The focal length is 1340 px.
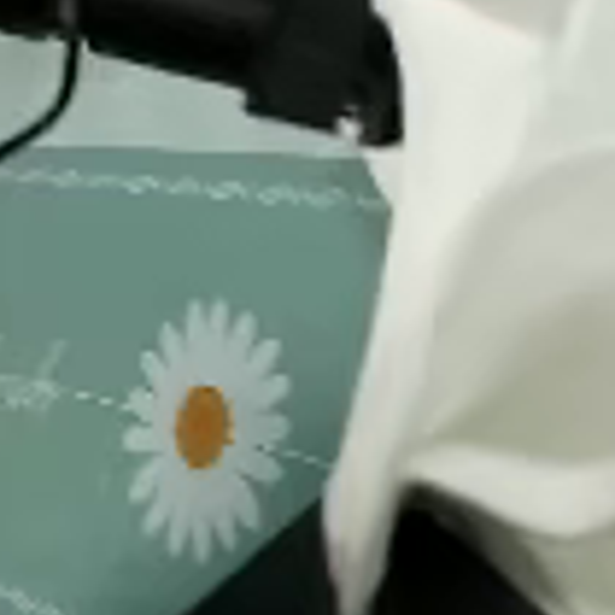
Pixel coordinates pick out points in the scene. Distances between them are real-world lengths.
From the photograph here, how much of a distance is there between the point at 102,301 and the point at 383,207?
19.0 centimetres

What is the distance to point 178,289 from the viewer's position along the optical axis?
2.139 feet

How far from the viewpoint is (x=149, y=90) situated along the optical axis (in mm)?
692

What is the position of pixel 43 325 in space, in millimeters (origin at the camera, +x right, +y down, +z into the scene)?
(-141, 9, 724)

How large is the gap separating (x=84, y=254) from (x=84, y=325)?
38mm

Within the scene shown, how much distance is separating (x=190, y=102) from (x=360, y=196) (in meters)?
0.133

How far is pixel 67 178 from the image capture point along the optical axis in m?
0.730

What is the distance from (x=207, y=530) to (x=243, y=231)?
138 millimetres

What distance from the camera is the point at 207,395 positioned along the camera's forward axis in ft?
2.049

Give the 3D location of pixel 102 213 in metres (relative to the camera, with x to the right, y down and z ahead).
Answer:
(-0.107, -0.049, 0.704)

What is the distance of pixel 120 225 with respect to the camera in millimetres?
691

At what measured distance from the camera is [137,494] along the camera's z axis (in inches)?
25.58

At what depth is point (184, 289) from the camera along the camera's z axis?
2.125 feet

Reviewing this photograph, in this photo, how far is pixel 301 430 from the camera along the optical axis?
0.579 m

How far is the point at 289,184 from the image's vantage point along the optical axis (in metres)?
0.608

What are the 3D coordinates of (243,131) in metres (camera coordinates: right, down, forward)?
(-0.031, -0.084, 0.637)

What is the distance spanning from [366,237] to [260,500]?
125 mm

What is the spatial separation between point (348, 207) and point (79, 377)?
0.195 meters
